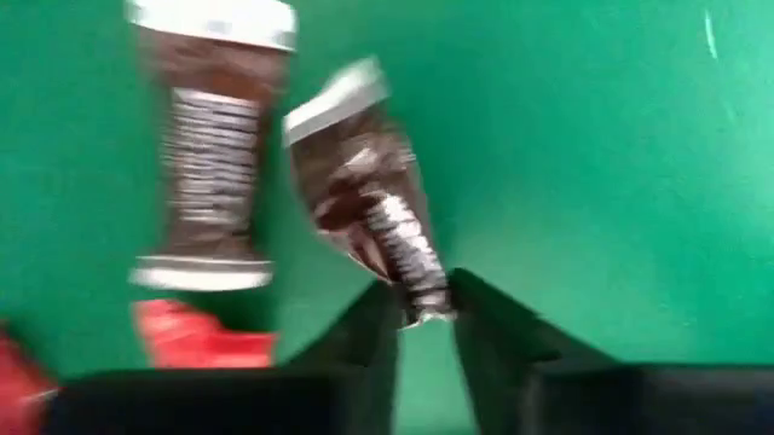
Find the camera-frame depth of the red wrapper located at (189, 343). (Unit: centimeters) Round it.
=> 11
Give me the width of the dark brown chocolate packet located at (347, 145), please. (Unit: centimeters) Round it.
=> 3
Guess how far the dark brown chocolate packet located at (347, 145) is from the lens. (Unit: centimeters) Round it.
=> 9
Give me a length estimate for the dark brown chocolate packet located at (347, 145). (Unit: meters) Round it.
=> 0.06
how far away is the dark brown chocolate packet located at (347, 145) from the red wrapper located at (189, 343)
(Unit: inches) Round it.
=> 3
